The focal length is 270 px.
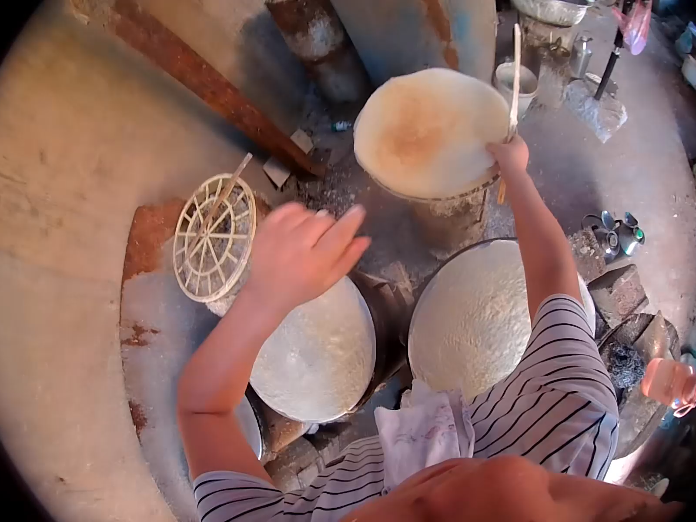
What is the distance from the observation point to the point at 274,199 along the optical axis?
156.3 cm

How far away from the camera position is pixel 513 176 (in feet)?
1.22

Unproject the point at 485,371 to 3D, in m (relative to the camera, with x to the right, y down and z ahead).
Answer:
(0.247, 0.205, 0.411)

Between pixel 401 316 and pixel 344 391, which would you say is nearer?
pixel 344 391

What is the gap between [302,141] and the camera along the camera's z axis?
162.3 centimetres

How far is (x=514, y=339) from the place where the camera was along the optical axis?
0.40 meters

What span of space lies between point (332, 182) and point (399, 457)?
156.5cm

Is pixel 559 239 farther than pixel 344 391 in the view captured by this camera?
No

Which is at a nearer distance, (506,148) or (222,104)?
(506,148)

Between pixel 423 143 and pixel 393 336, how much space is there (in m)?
0.48

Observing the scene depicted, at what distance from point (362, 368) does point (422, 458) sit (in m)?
0.32

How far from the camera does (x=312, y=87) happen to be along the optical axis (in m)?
1.70

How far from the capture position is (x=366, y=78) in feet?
4.64

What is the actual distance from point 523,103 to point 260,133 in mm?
1457

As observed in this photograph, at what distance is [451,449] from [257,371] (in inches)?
20.69

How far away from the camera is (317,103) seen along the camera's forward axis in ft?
5.45

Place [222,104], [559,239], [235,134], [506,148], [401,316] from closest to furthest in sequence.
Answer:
[559,239] < [506,148] < [401,316] < [222,104] < [235,134]

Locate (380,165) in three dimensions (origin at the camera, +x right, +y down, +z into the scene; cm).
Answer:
(6.9, -20.7, 54.8)

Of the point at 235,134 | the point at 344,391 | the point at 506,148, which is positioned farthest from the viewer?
the point at 235,134

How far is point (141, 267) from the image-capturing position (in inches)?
31.98

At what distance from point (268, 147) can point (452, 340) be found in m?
1.25

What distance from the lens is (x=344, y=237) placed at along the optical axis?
23.0 cm

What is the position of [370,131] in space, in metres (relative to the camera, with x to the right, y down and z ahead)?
(0.049, -0.301, 0.571)
